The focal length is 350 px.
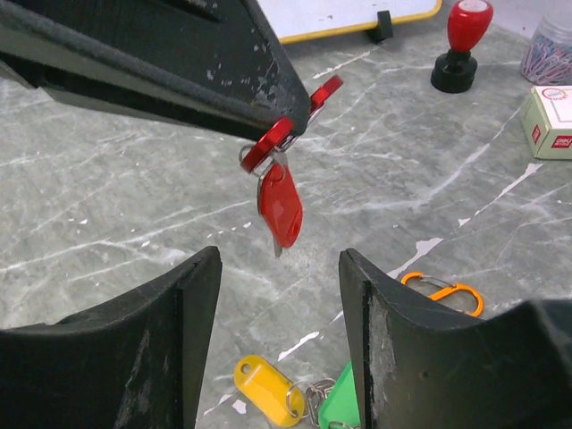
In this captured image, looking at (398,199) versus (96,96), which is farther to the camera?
(398,199)

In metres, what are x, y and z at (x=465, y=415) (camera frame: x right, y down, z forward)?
(0.025, 0.029, 0.050)

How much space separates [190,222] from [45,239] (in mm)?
126

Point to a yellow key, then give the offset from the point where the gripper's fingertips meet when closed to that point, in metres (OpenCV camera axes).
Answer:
(261,377), offset (-0.016, 0.083, 0.061)

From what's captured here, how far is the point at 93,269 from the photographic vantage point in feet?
0.889

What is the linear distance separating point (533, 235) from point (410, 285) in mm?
100

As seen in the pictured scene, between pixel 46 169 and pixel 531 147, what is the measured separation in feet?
1.472

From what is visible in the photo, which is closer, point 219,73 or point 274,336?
point 219,73

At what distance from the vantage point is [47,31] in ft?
0.234

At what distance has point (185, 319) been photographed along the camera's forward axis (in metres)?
0.101

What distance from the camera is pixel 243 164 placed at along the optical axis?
0.101 metres

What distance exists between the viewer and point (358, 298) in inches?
4.18

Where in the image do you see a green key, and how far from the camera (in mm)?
(340,402), 195 mm

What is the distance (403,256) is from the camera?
252 millimetres

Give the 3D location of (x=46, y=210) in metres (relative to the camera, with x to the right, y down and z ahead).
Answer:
(-0.222, -0.001, 0.313)

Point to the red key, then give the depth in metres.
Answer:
[280, 204], 0.119 metres

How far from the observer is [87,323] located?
6.9cm

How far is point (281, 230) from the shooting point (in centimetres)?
12.3

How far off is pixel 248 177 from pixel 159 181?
0.083m

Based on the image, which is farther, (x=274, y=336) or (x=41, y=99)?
(x=41, y=99)
